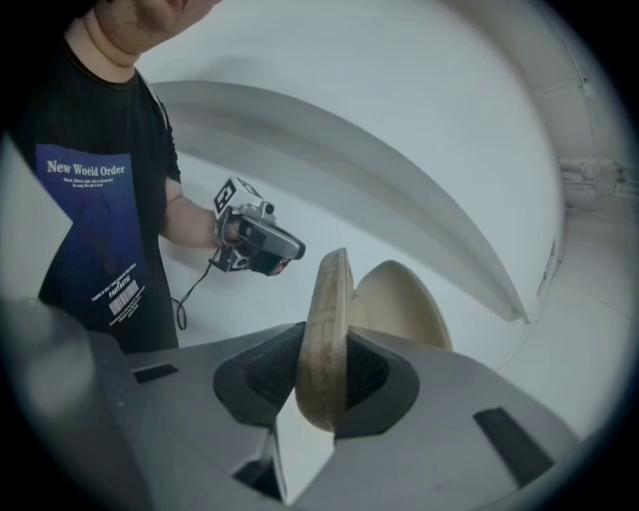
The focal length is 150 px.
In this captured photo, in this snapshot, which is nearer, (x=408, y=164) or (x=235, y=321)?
(x=408, y=164)

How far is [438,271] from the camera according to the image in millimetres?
593

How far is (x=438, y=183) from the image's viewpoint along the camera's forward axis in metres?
0.323

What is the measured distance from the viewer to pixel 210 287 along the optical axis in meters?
0.451

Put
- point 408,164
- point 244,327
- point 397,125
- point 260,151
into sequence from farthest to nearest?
1. point 244,327
2. point 260,151
3. point 408,164
4. point 397,125

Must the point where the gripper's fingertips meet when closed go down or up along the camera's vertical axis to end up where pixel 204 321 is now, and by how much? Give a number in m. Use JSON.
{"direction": "down", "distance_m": 0.209}

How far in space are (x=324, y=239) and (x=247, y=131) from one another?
445 millimetres

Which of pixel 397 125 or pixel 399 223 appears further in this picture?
pixel 399 223

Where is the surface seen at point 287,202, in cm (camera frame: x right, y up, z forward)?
(-9.7, 16.0, 44.7)

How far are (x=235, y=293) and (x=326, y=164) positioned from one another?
0.527 m

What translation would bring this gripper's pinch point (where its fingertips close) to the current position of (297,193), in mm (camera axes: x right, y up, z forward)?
(-60, 241, 340)

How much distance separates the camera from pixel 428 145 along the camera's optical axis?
0.929 feet

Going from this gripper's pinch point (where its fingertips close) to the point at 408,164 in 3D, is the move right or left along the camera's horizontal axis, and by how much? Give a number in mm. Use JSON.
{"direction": "right", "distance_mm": 244}

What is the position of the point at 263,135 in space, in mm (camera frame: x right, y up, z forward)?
(-178, 382, 396)

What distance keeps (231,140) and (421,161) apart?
56.7 centimetres

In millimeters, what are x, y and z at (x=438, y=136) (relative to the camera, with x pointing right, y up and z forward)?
(319, 312, 274)

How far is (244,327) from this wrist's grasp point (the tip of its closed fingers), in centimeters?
52.1

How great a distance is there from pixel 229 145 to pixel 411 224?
2.328 feet

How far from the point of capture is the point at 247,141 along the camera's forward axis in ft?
1.287

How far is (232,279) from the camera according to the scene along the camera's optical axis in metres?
0.453

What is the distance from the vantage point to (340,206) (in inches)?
18.70

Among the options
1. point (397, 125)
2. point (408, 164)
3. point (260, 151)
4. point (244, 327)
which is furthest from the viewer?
point (244, 327)

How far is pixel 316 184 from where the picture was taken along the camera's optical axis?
1.480 ft

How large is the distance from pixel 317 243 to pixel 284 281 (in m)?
0.165

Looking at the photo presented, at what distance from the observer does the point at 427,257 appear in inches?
22.32

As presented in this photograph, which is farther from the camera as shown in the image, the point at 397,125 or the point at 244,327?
the point at 244,327

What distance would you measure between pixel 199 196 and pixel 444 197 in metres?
0.770
